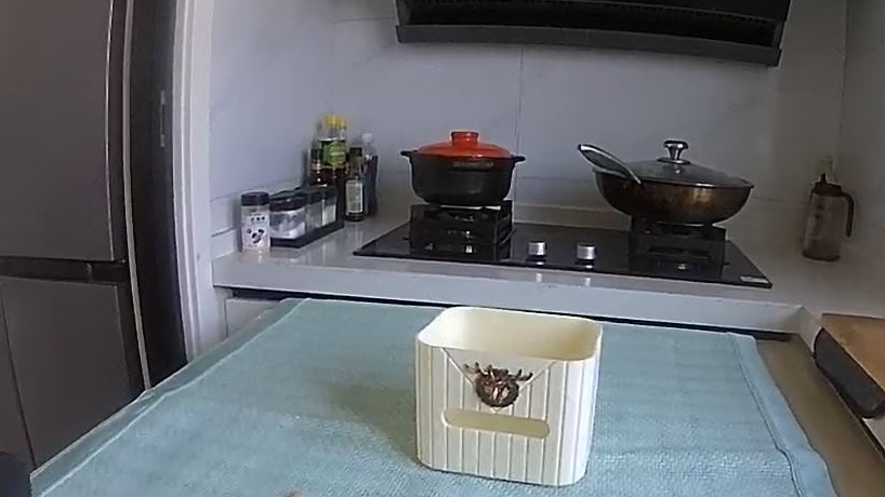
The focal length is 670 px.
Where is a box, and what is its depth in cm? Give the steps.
Location: (503, 384)
Edge pixels: (416, 388), (594, 403)
Size in the image = sqrt((594 - 416)^2 + (403 - 388)^2) = 179 px
True size ≈ 15.7 cm
Distance = focal length * true size / size in the image = 670 * 15.7 / 179 = 58.8 cm
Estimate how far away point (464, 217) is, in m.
1.285
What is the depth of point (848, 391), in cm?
74.3
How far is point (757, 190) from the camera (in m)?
1.500
